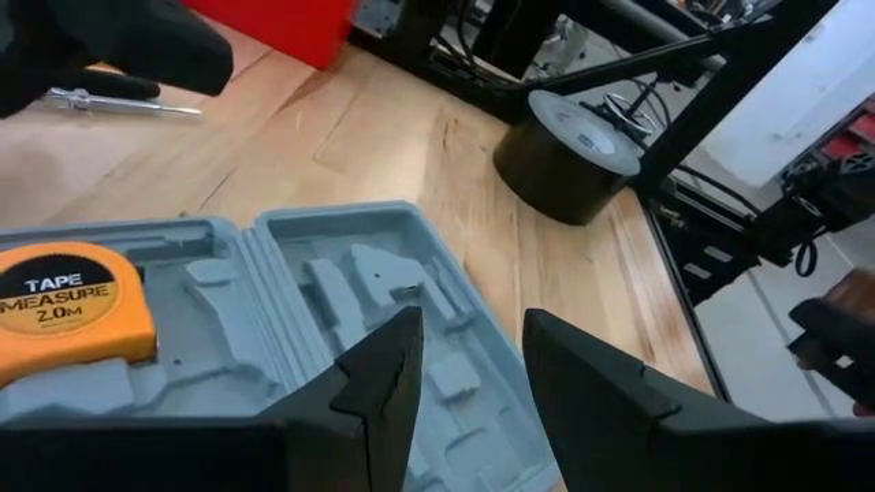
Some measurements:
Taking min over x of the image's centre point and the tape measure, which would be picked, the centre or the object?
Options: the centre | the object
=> the object
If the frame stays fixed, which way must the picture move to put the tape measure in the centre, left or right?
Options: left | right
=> right
